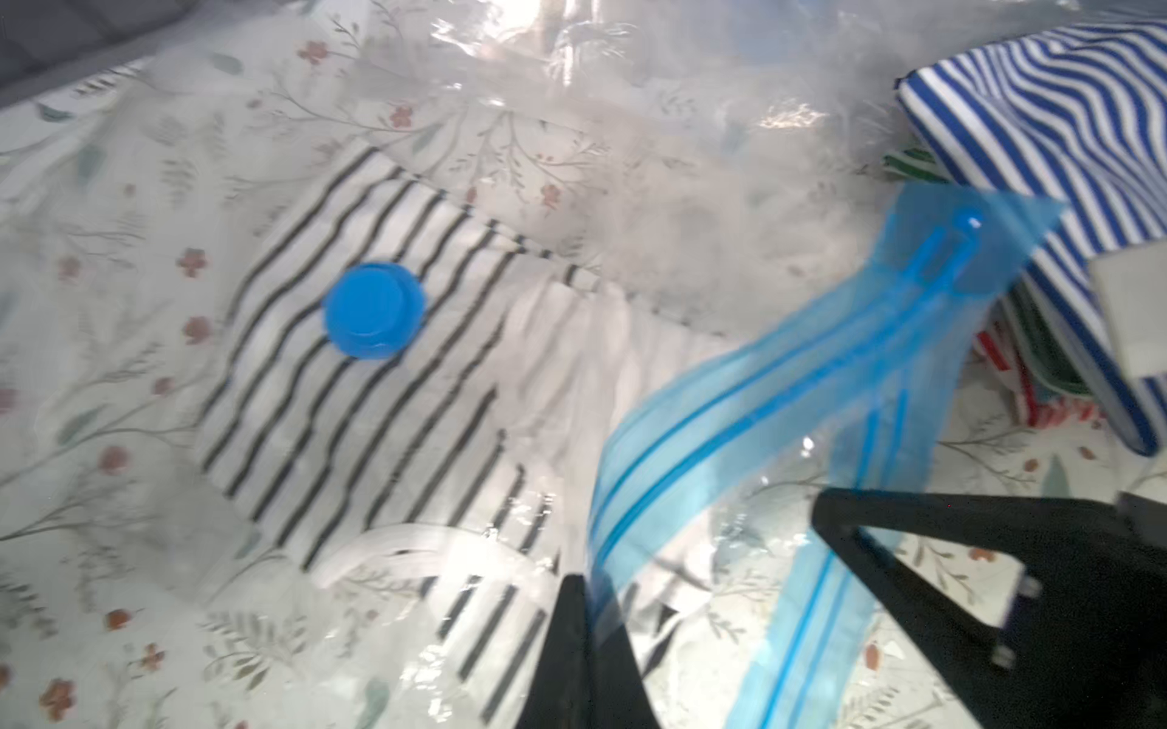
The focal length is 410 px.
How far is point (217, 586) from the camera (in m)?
0.205
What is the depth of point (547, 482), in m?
0.216
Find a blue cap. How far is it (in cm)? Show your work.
Position in the image: (374, 305)
Opposite edges: (374, 263), (374, 358)
Size in pixels = 358 - 263 = 95 px
Actual size ≈ 4.7 cm
Depth = focal length * actual size / size in pixels = 410 * 4.7 / 95 = 20.3 cm
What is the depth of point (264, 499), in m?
0.213
